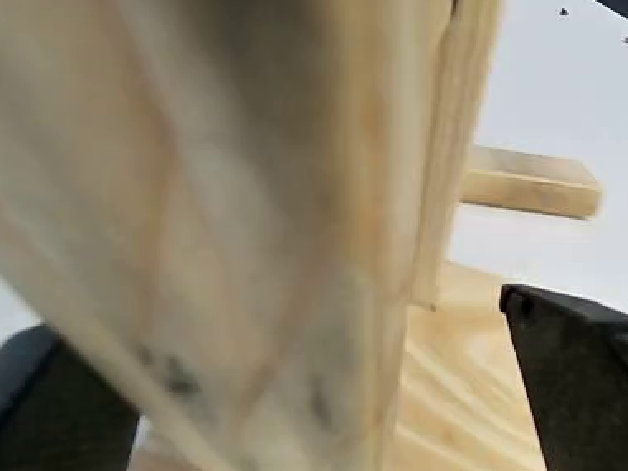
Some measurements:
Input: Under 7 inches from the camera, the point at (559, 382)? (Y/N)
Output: Y.
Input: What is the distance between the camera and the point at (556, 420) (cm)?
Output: 7.7 centimetres.
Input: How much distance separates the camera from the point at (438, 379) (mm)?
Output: 167 millimetres.
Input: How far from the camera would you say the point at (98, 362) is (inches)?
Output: 3.0 inches.
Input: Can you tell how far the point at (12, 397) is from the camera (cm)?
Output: 6.3 centimetres.
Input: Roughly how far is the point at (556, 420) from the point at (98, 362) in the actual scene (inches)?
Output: 2.8 inches.
